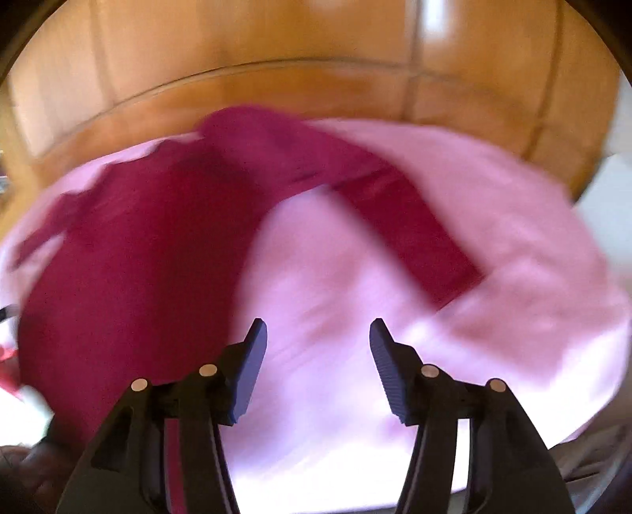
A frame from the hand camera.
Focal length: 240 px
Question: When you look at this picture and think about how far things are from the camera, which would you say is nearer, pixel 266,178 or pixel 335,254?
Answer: Pixel 335,254 is the nearer one.

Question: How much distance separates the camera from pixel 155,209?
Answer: Somewhere near 25.2 cm.

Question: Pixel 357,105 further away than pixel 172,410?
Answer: yep

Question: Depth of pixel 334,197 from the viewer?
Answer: Pixel 334,197 sits about 26.7 cm away.

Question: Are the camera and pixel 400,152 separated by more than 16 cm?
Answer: yep

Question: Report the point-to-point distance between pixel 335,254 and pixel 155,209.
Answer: About 22.9 cm apart.

